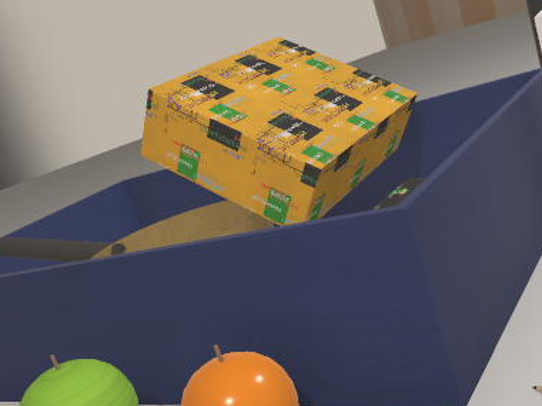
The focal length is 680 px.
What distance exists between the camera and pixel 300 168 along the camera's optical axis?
531 millimetres

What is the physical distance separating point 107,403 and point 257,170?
223 millimetres

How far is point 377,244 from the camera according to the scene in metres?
0.36

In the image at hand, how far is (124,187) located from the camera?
999 mm

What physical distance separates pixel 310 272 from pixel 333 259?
1.8 centimetres

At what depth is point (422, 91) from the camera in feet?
6.21

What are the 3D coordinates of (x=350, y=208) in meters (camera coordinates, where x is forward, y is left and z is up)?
(0.822, -0.095, -0.008)

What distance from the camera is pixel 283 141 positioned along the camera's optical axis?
54.8 centimetres

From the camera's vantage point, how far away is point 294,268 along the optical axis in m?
0.40

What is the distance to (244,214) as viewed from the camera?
66.6cm

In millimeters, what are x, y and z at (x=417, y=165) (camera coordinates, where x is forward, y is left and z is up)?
(762, -161, 40)

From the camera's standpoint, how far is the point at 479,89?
0.70m
